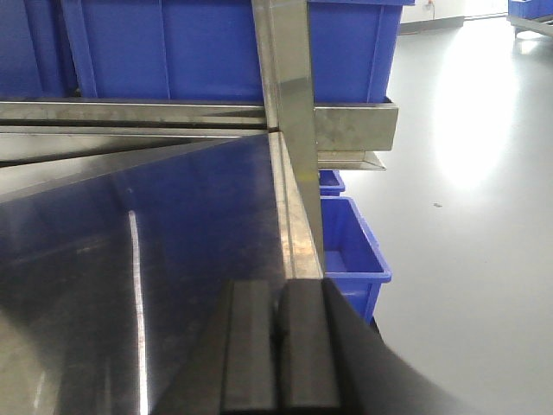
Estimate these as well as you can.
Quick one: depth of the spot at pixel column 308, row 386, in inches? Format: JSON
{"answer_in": 3.1}
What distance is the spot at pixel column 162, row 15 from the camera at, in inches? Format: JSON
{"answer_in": 21.8}
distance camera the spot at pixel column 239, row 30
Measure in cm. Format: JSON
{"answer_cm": 56.5}
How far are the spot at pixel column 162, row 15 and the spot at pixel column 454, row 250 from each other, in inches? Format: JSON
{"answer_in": 54.7}
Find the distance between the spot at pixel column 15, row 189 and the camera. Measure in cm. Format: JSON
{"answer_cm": 49.7}
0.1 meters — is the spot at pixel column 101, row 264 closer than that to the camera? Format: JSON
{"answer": false}
